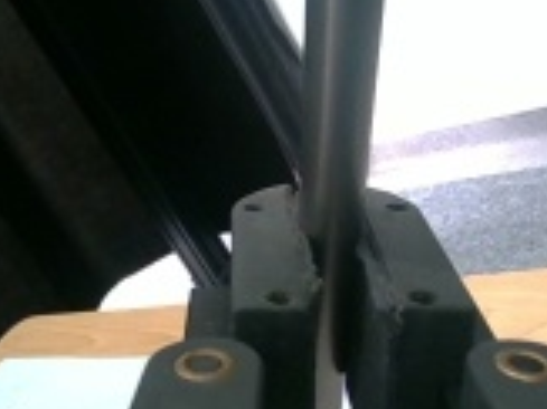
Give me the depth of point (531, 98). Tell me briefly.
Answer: 1.71m from the camera.
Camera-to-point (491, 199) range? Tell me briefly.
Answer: Roughly 1.63m from the viewpoint.
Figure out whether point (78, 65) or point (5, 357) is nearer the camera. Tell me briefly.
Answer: Point (5, 357), I think.
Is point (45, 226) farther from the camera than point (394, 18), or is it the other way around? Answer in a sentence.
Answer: The more distant is point (394, 18).
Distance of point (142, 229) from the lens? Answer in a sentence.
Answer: Its depth is about 1.66m.
